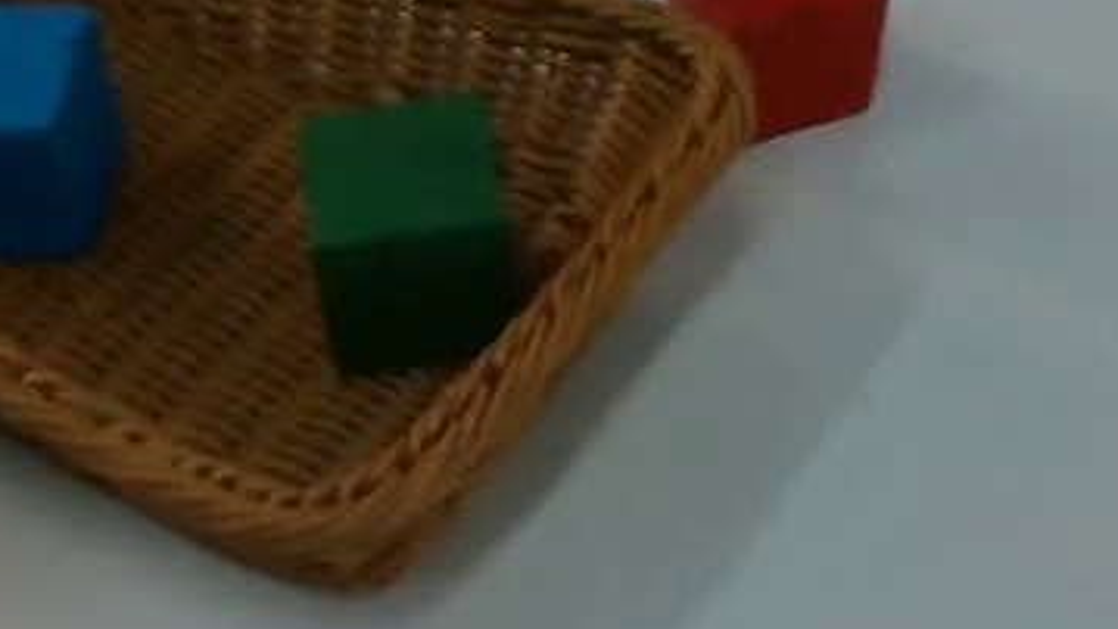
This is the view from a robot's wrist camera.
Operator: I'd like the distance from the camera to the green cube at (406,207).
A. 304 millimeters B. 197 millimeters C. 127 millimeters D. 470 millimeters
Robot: D
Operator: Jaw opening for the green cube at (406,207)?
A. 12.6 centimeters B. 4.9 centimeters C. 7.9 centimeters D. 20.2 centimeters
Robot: B
